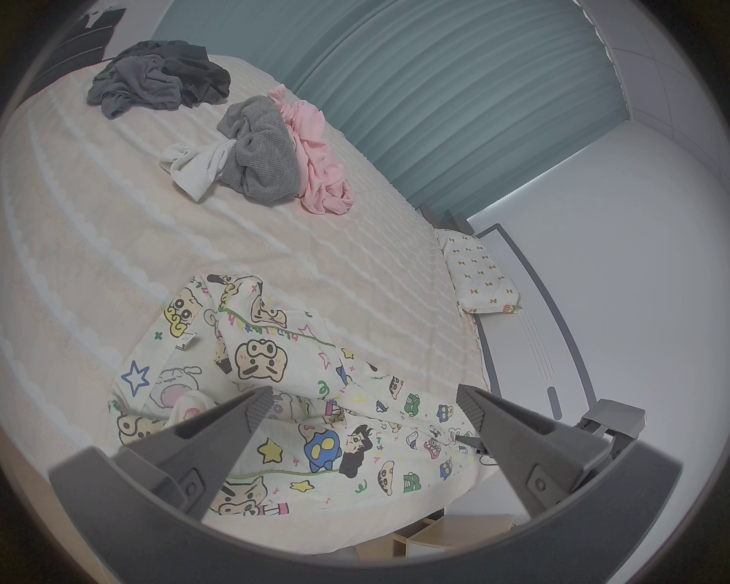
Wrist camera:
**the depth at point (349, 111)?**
I'd say 104.3 centimetres.

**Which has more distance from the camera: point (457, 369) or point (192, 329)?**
Point (457, 369) is the farther one.

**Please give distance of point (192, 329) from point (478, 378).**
Around 89.3 centimetres, point to point.

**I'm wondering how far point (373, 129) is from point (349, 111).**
Just about 20.6 centimetres.

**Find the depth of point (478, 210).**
Somewhere near 155.3 centimetres.

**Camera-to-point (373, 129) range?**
113.4 centimetres, roughly.

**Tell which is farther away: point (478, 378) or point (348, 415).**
Point (478, 378) lies farther out.

